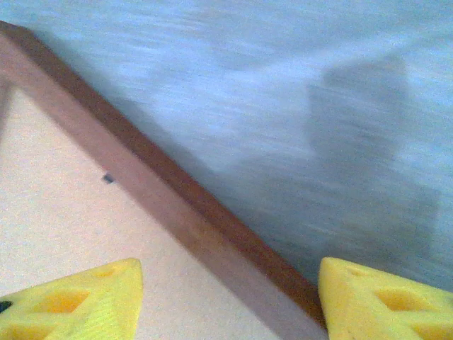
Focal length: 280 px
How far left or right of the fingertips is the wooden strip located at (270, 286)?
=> Lining my fingers up with the wooden strip located at (270, 286) takes a sideways move of 12 millimetres to the right.
